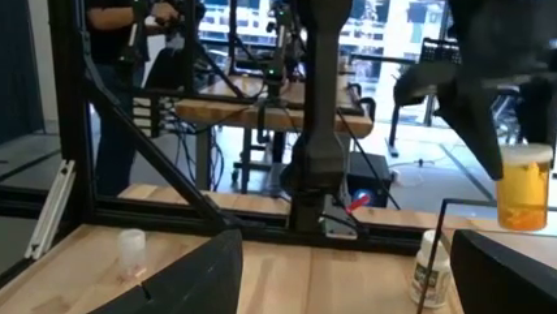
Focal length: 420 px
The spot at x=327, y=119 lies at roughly 63.4 cm from the camera.
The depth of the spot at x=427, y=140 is 459.6 cm.
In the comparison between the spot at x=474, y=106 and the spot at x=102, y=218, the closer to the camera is the spot at x=474, y=106.
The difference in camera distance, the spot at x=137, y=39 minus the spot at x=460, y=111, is 140.5 cm.
